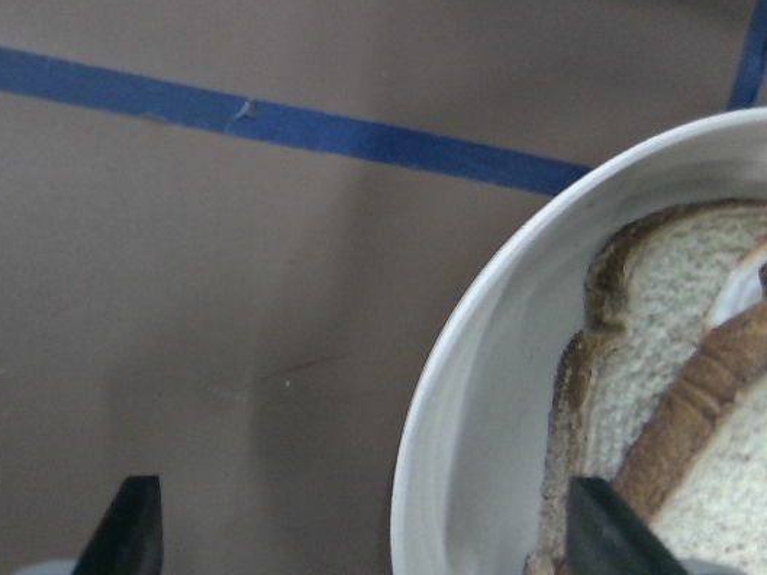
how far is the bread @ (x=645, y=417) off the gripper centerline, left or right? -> Something like 7.6 cm to the right.
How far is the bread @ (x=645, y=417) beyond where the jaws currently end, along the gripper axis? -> 1.7 cm more.
